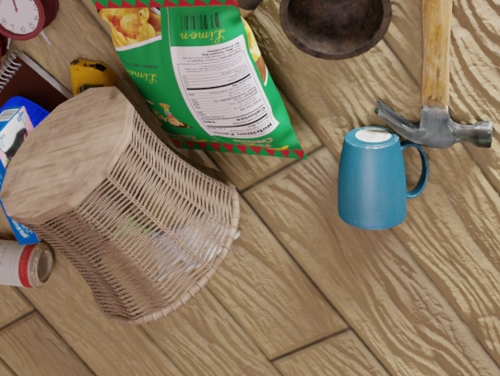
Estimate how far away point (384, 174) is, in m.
0.974
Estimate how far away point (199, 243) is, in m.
1.090
